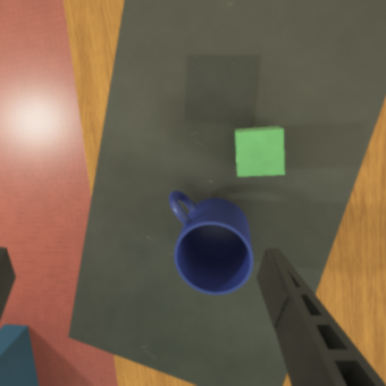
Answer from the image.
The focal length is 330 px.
the cube seen at 260,151 lateral offset from the gripper axis ... 5 inches right.
the mug lateral offset from the gripper axis ... 4 inches right.
axial distance tip to the cube seen at 260,151 ... 9 inches.
